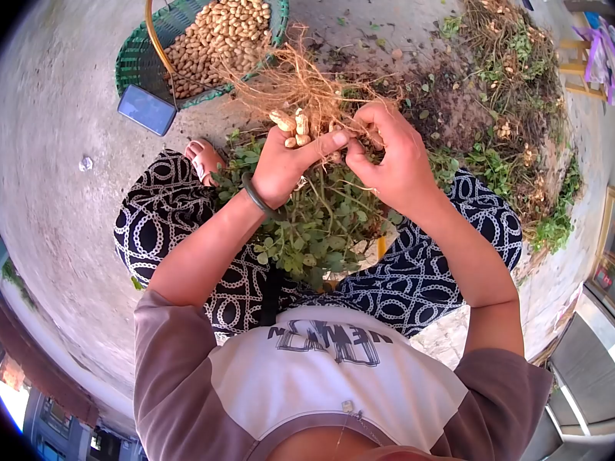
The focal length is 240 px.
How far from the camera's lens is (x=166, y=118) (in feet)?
1.393

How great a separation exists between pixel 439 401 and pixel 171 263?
34.0cm

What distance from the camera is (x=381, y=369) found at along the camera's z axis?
21.8 centimetres

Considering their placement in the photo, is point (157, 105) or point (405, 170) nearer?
point (405, 170)

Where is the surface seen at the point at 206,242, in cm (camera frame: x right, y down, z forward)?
(-11.9, 1.4, 26.1)

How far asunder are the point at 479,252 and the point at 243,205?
285 mm

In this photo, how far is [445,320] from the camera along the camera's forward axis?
46.81 inches

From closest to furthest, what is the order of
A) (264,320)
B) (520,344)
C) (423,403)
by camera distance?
(423,403) → (520,344) → (264,320)

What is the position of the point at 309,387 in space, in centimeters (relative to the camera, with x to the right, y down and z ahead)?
(-0.1, 15.8, 19.9)

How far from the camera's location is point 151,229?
0.277 metres

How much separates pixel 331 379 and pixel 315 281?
0.279 m

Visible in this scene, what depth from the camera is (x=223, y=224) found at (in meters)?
0.257

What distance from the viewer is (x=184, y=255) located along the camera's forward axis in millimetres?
261

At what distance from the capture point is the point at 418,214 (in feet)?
0.749

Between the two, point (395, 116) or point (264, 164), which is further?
point (264, 164)

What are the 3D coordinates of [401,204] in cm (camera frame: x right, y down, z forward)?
(9.6, -2.6, 22.8)

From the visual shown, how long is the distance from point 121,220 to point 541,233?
1420 mm

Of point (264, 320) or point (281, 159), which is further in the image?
point (264, 320)

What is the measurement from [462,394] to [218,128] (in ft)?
2.664

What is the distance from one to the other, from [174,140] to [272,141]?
24.58 inches

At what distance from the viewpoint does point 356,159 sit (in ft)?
0.754

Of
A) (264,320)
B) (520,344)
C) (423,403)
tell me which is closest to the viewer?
(423,403)

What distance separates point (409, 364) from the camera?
0.217m
